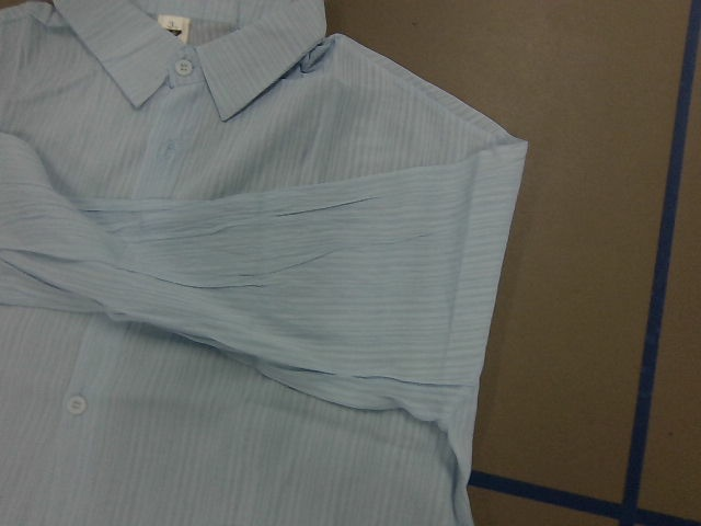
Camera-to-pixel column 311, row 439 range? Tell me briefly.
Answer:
Pixel column 311, row 439 appears at a camera distance of 33.6 cm.
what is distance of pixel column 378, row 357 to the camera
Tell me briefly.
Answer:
Pixel column 378, row 357 has a depth from the camera of 34.5 cm.
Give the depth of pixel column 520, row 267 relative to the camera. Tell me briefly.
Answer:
The camera sees pixel column 520, row 267 at a depth of 36.2 cm.
